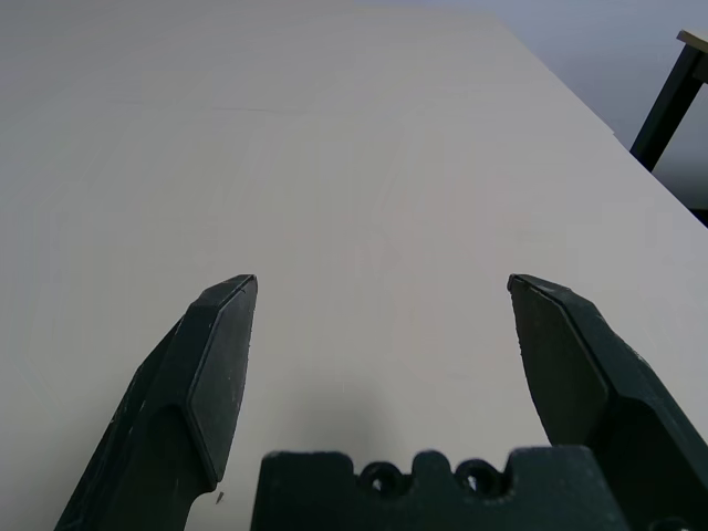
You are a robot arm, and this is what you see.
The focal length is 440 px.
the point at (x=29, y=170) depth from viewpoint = 34 cm
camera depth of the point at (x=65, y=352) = 21 cm
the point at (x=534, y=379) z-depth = 11 cm
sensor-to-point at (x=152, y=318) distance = 23 cm
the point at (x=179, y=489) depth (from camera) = 8 cm
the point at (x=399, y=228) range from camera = 30 cm
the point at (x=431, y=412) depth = 20 cm
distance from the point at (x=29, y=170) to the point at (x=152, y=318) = 21 cm
